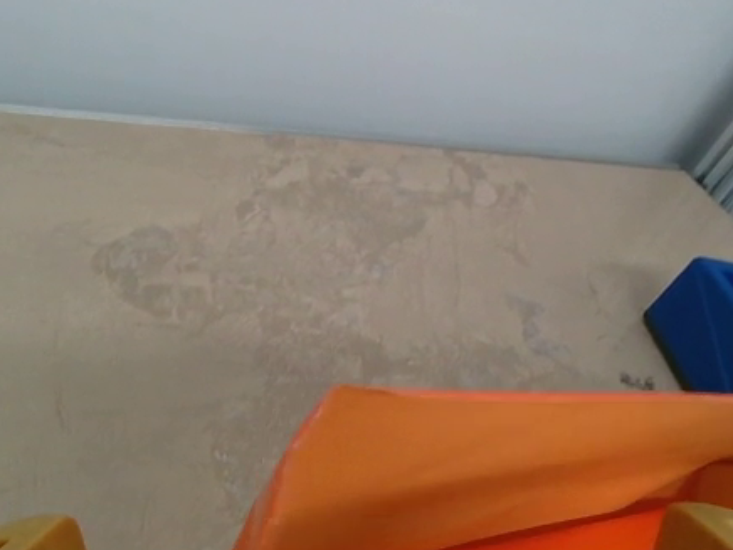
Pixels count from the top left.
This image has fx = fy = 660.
For this image, determine the depth of the surface at column 399, row 2.
0.574 m
For this image, determine the depth of the surface at column 722, row 143.
0.807 m
For this image, determine the depth of the surface at column 412, row 172.
0.553 m
For this image, determine the depth of the surface at column 508, row 258.
0.509 m
For this image, determine the depth of the surface at column 574, row 27.
0.662 m
For this image, determine the depth of the surface at column 577, row 382.
0.430 m
Guess how far the surface at column 121, row 401 is from the lens.
0.307 m
